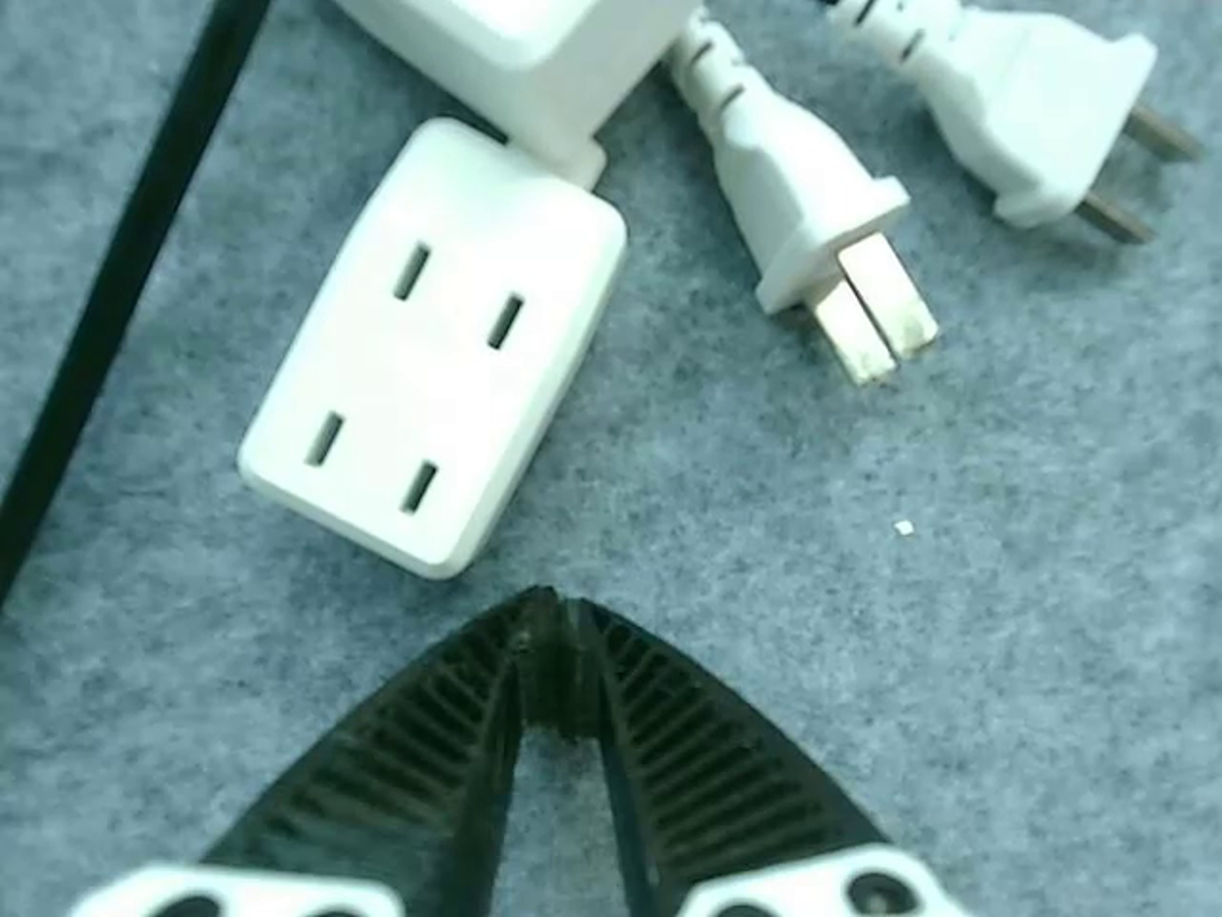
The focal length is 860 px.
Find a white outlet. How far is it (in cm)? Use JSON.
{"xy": [440, 348], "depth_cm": 10.2}
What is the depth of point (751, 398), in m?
0.122
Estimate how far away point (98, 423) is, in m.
0.119
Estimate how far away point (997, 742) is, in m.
0.126
